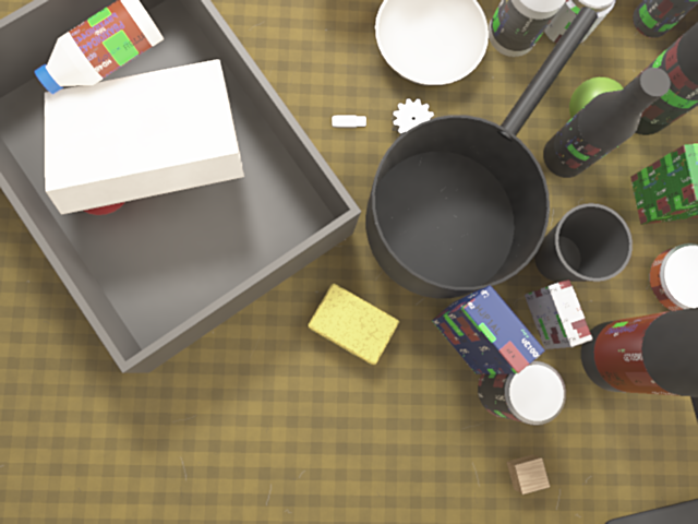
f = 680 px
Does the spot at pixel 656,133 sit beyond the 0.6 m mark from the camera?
Yes
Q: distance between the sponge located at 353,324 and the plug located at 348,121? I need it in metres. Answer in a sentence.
As the crow flies, the sponge located at 353,324 to the plug located at 348,121 is 0.263 m.
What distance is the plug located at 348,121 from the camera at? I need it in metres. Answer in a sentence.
The camera's distance to the plug located at 348,121 comes out to 0.869 m.
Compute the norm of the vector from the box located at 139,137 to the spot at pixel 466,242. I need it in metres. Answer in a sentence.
distance from the box located at 139,137 to the spot at pixel 466,242 is roughly 0.411 m
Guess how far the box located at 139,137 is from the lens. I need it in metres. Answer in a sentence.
Relative to the camera, the box located at 139,137 sits at a depth of 0.732 m.
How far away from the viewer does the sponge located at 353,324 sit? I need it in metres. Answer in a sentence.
Measured from the camera, the sponge located at 353,324 is 0.800 m away.
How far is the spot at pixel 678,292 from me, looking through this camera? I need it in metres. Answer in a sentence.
The distance from the camera to the spot at pixel 678,292 is 0.834 m.
